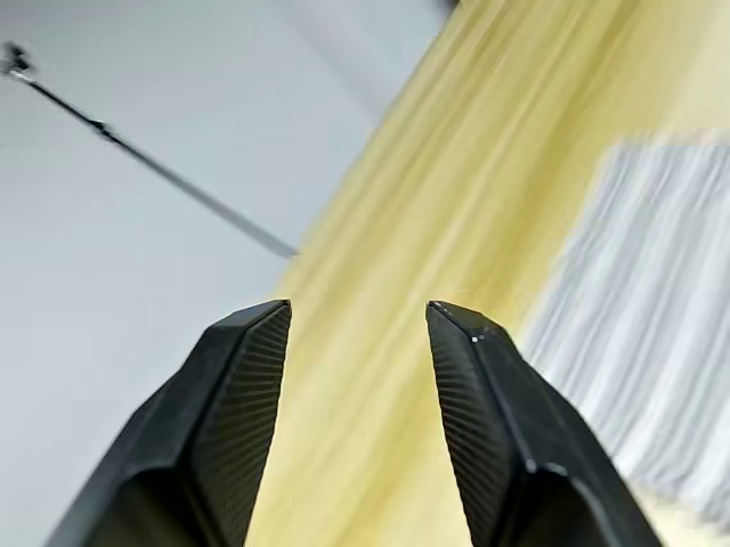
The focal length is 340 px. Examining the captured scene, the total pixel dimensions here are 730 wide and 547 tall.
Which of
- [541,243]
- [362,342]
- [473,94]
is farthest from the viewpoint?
[473,94]

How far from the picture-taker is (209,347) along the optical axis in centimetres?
6.8

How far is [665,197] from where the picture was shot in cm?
29.2

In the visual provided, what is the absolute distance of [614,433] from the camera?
0.235 m

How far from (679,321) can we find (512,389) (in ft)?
0.866

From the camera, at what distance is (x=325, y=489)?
1.302 ft

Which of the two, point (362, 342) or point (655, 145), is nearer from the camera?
point (655, 145)

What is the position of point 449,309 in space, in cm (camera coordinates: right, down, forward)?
(2.1, 0.4, 8.8)

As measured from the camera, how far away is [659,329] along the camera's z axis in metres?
0.247

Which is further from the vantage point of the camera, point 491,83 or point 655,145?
point 491,83

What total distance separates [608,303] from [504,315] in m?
0.091

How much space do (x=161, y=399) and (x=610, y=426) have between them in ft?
0.923

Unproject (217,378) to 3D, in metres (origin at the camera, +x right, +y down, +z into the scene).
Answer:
(-0.027, 0.015, 0.061)

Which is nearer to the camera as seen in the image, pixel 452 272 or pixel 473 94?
pixel 452 272

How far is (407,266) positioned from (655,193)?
0.293m

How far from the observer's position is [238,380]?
0.065m

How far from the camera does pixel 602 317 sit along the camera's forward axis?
0.919ft

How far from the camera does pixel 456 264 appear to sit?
442 mm

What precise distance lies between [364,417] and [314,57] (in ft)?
3.214

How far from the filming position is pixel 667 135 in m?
0.324

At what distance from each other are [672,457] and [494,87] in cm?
63.5

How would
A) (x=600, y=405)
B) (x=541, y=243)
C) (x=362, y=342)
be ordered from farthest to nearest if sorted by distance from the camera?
(x=362, y=342), (x=541, y=243), (x=600, y=405)

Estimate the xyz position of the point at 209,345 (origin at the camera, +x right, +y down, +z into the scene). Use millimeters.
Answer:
(-32, 11, 69)
